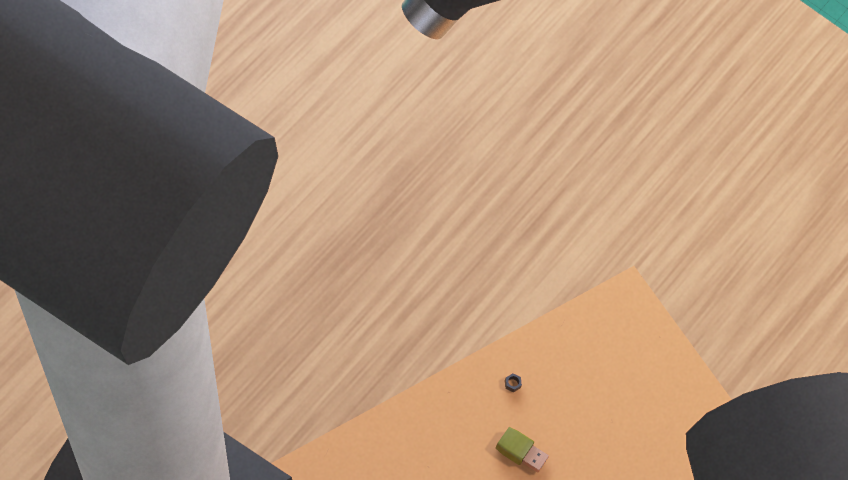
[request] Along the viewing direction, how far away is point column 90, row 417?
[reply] ~1.06 m.
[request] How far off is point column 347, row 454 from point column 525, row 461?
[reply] ~0.11 m.
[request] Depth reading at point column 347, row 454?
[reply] ~1.50 m.
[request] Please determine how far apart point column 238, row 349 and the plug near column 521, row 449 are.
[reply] ~0.19 m.
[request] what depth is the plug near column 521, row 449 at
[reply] ~1.50 m.
